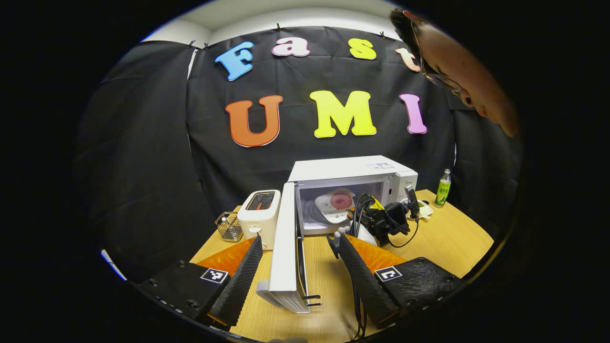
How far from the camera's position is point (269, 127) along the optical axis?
0.70m

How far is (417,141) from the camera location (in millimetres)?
711

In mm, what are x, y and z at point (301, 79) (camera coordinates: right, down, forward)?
(-10, -560, 651)

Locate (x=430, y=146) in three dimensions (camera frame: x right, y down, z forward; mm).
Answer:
(814, -197, 713)

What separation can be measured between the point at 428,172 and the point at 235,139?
1195mm

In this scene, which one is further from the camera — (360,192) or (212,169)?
(212,169)

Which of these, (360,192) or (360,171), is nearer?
(360,171)

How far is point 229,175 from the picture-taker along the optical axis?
73.6 cm

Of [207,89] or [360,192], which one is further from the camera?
[207,89]

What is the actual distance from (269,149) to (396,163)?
22.34 inches

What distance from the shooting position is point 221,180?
2.472 feet

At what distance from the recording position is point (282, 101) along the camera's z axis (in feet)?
2.24

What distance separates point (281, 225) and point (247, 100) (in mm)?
729

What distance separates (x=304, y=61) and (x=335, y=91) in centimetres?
27.0

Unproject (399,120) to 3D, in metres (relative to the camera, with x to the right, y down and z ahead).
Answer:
(0.542, -0.342, 0.690)

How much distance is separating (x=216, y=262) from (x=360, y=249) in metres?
0.12

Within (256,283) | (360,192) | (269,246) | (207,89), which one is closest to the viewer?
(256,283)

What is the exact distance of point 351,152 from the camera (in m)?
0.76

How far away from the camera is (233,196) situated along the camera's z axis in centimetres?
78.2

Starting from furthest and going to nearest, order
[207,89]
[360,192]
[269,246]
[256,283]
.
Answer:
[207,89]
[360,192]
[269,246]
[256,283]

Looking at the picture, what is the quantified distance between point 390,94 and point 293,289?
995mm

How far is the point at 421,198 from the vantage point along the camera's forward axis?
0.60 m

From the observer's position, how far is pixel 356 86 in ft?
2.18
